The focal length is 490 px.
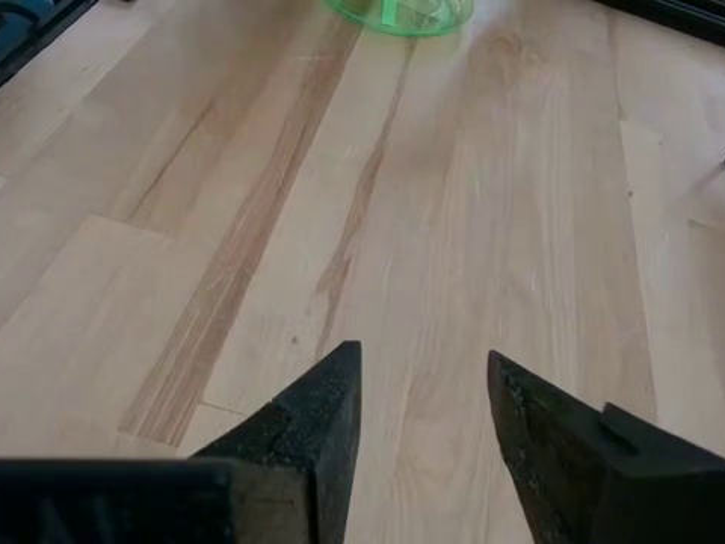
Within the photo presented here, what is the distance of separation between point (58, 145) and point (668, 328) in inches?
14.95

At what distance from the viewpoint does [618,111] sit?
1.388 ft

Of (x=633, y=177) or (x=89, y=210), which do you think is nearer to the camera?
(x=89, y=210)

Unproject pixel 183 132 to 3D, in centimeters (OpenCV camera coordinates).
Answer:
(-11.1, -8.7, 30.5)

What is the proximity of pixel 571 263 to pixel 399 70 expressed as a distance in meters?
0.202

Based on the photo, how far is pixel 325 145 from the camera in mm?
324

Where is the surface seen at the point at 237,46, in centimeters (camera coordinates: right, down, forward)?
(-9.2, -16.7, 36.4)

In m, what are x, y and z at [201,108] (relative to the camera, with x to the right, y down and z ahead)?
(-0.105, -0.107, 0.320)

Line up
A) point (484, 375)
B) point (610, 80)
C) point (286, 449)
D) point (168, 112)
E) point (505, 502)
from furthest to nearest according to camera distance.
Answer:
1. point (610, 80)
2. point (168, 112)
3. point (484, 375)
4. point (505, 502)
5. point (286, 449)

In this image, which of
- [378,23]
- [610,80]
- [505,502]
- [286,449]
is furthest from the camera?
[610,80]

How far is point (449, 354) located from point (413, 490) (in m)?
0.072

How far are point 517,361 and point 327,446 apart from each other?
0.217 m

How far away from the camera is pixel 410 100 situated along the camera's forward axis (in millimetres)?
370

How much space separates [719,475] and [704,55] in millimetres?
639

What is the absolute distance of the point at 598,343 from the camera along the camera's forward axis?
28.2cm

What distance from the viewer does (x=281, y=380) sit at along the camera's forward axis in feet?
0.760

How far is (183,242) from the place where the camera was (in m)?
0.261

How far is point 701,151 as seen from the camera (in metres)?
0.416

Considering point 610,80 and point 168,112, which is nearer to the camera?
point 168,112

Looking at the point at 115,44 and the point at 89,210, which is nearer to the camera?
the point at 89,210

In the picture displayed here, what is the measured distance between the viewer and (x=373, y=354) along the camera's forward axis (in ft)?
0.815

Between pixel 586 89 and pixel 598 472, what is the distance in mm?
450

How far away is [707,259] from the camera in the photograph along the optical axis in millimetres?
342
